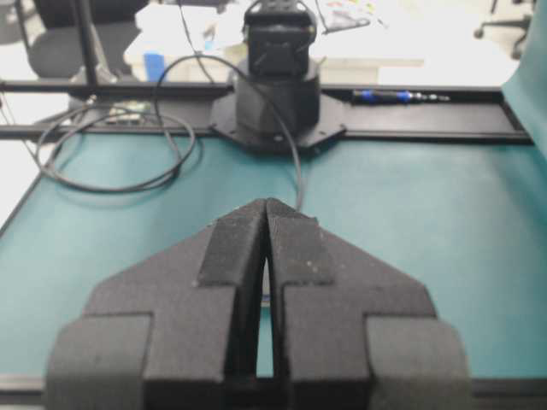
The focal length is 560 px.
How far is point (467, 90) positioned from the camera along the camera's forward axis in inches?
33.98

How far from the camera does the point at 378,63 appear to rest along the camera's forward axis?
1285mm

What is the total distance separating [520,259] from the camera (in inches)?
21.75

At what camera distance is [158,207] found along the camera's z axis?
0.628 metres

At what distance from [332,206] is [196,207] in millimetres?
155

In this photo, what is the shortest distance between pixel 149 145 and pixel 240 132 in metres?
0.125

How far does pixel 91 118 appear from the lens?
2.677 feet

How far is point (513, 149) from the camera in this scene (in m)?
0.763

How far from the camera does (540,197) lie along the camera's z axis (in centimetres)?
65.7

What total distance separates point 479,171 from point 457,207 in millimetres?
106

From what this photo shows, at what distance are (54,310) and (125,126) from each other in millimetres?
366

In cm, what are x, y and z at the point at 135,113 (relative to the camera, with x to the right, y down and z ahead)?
(-19.7, -14.5, 81.1)

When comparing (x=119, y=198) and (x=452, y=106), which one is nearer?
(x=119, y=198)

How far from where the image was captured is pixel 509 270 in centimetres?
53.7

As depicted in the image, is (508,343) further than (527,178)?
No

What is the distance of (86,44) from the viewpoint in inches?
33.97

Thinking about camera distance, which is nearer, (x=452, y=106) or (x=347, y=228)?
(x=347, y=228)

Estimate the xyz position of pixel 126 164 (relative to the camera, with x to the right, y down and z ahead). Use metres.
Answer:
(-0.182, -0.061, 0.704)

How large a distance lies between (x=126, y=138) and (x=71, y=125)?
96 millimetres

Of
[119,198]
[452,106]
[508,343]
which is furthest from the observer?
[452,106]

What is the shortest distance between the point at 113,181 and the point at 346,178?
28.2 centimetres

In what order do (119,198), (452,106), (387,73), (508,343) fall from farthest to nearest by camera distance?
(387,73), (452,106), (119,198), (508,343)

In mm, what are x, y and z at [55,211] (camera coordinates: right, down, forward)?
(-238, -1, 617)
